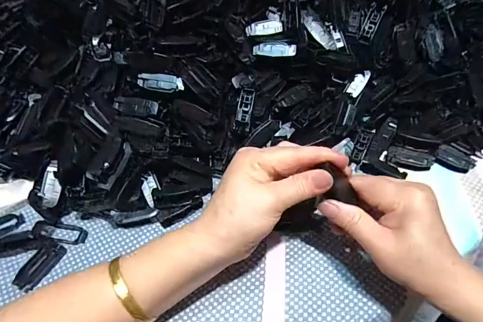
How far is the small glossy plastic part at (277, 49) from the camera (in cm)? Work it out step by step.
Edges: (252, 49), (296, 49)
Physical span ~ 4.9 cm
Apparent span = 296 - 252 = 44 px
Focal length ~ 340 px
Distance = focal length * physical span / apparent span = 340 * 4.9 / 44 = 37.9 cm
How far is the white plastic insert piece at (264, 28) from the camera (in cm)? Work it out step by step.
Edges: (245, 31), (282, 24)
Physical span ~ 4.3 cm
Apparent span = sqrt((282 - 245)**2 + (31 - 24)**2) = 38 px
Distance = focal length * physical span / apparent span = 340 * 4.3 / 38 = 38.5 cm
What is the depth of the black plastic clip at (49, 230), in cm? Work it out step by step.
Edges: (32, 227), (87, 238)
Physical span ~ 5.6 cm
Apparent span = sqrt((87 - 32)**2 + (238 - 227)**2) = 56 px
Distance = focal length * physical span / apparent span = 340 * 5.6 / 56 = 34.0 cm
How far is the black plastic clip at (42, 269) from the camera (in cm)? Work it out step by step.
Edges: (61, 244), (18, 289)
Physical span ~ 5.9 cm
Apparent span = sqrt((61 - 18)**2 + (289 - 244)**2) = 62 px
Distance = focal length * physical span / apparent span = 340 * 5.9 / 62 = 32.4 cm
